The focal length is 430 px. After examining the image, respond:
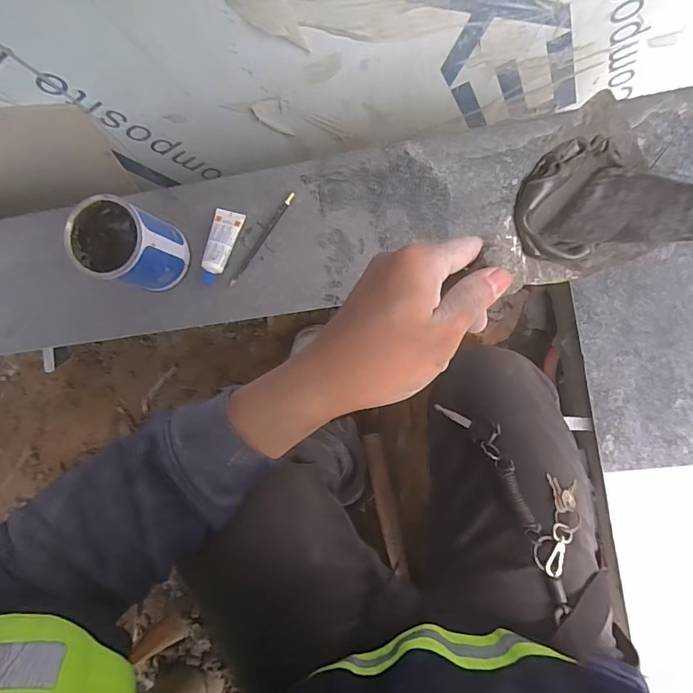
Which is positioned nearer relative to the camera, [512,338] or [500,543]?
[500,543]

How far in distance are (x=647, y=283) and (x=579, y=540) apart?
344 millimetres

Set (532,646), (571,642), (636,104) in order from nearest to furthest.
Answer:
1. (532,646)
2. (571,642)
3. (636,104)

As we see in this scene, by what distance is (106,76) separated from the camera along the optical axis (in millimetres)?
665

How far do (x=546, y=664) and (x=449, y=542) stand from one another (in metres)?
0.196

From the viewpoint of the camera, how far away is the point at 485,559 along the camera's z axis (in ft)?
1.477

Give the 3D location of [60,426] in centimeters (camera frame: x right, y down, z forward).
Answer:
(-56.9, 16.0, 85.8)

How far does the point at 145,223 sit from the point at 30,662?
0.475 metres

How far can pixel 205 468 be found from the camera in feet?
0.732

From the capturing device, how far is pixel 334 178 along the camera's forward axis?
0.614 meters

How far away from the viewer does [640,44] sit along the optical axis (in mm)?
738

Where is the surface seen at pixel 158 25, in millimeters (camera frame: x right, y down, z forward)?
(-258, -442, 594)

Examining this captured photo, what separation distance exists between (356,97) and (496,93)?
0.872 feet

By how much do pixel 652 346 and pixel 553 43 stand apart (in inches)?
20.51

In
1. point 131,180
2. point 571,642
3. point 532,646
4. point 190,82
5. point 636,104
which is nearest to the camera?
point 532,646

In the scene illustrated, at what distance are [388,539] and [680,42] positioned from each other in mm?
990

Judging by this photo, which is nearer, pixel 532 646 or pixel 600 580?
pixel 532 646

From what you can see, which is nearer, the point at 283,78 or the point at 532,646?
the point at 532,646

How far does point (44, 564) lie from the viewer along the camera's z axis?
220mm

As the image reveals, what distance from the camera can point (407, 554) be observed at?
2.425 feet

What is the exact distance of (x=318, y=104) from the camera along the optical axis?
30.56 inches

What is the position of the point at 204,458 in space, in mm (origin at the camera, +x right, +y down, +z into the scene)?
(-74, 58, 223)

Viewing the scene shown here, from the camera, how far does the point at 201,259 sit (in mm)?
619
